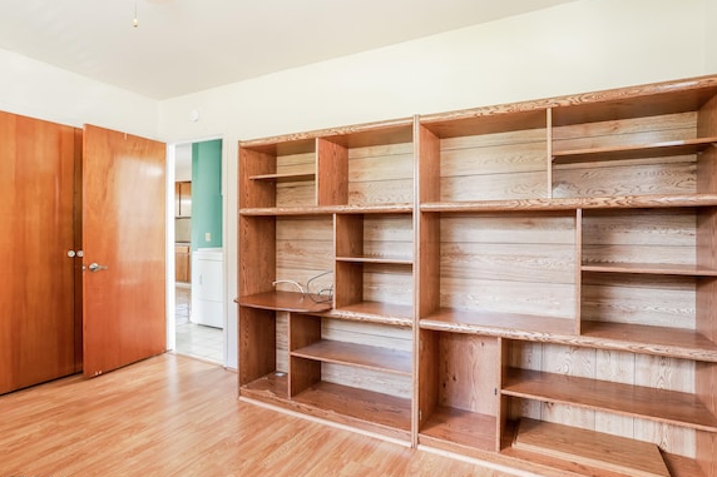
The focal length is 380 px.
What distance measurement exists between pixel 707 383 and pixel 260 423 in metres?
2.42

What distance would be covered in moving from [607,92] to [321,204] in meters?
1.62

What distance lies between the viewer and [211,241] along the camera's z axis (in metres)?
5.01

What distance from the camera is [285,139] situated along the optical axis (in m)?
2.62

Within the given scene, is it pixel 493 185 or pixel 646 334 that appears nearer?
pixel 646 334

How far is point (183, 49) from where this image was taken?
9.07 feet

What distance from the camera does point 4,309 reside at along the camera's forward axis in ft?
9.06

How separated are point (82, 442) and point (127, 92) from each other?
300 cm

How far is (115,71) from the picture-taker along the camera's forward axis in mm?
3149

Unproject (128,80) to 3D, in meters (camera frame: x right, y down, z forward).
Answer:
(-2.05, -1.40, 3.33)

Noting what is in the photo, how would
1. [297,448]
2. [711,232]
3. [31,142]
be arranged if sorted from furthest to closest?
1. [31,142]
2. [297,448]
3. [711,232]

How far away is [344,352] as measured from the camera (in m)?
2.61

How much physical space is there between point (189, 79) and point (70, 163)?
4.06 ft

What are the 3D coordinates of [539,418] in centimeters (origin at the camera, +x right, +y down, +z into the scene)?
(106, 106, 226)

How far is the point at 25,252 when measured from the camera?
287 centimetres

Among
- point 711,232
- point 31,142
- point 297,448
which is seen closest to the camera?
point 711,232

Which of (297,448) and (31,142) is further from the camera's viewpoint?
(31,142)

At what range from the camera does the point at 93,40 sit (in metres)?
2.63

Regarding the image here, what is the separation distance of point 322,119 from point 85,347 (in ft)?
8.81

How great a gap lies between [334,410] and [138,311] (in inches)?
87.3

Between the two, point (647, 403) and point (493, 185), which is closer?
point (647, 403)

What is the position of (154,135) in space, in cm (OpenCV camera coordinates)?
(-210, -106, 385)

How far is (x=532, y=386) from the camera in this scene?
2.05 m
